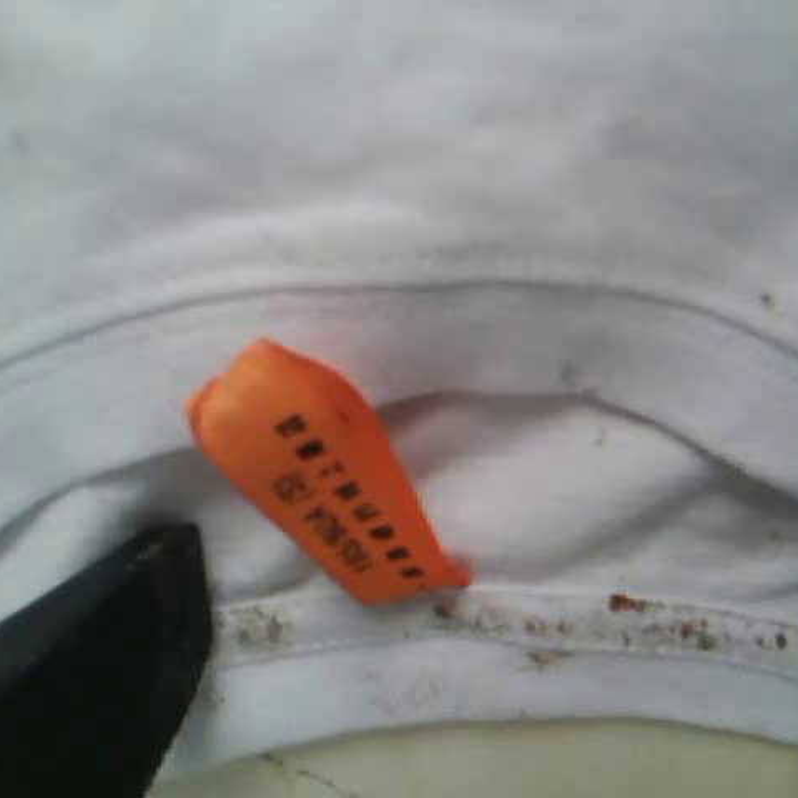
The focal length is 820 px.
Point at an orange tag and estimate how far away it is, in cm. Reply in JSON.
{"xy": [364, 536], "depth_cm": 10.9}
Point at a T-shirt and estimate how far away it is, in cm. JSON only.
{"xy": [679, 281], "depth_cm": 10.2}
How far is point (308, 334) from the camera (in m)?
0.101
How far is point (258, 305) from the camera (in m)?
0.099
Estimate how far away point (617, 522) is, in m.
0.111
